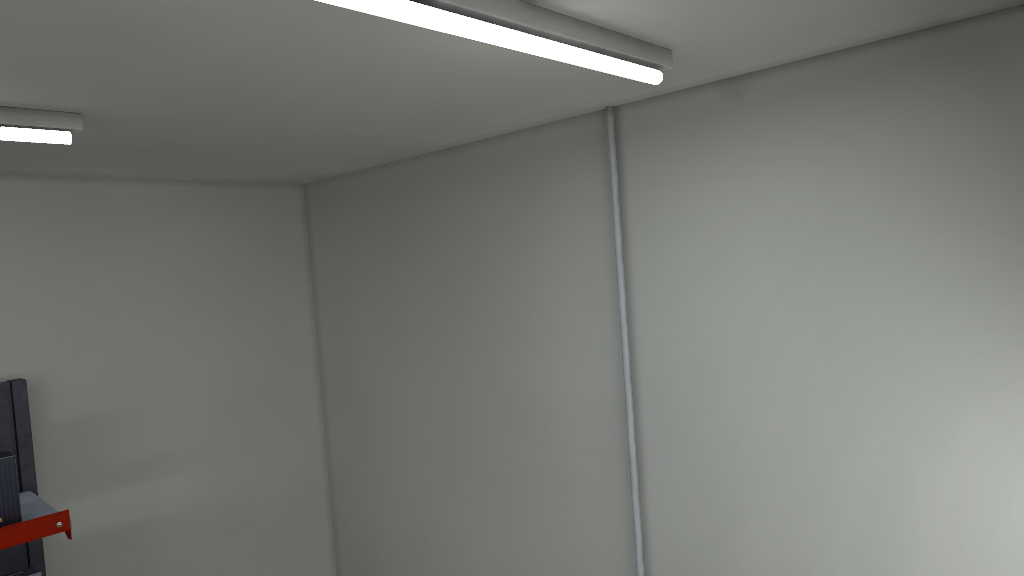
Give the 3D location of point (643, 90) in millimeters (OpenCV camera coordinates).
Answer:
(297, -446, 1562)

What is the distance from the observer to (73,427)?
2.140 metres

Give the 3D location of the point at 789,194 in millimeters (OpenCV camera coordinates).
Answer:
(574, -193, 1431)

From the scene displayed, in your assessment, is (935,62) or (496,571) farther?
(496,571)

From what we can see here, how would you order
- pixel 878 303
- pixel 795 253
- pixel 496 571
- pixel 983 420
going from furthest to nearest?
pixel 496 571
pixel 795 253
pixel 878 303
pixel 983 420

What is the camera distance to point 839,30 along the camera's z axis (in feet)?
3.991

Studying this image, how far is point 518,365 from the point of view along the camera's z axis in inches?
78.86

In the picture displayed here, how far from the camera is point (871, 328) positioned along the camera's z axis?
134.3 centimetres

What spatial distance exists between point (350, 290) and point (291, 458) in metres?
0.701

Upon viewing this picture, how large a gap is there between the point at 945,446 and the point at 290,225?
2244 millimetres

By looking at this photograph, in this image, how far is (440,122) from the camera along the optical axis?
1.749 meters

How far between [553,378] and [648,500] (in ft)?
1.330

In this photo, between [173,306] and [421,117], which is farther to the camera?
[173,306]

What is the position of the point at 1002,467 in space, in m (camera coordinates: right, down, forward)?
(0.861, 0.315, 1.214)

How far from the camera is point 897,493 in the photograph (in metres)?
1.335

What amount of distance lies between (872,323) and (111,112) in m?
1.577

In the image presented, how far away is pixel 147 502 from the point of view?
2.288 m

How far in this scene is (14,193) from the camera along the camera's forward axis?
6.712 feet

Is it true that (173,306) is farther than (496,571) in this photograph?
Yes

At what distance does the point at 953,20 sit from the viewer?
47.52 inches

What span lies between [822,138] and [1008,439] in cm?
63.7

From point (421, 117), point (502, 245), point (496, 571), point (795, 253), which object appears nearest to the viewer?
point (795, 253)

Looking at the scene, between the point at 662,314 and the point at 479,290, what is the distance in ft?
2.072
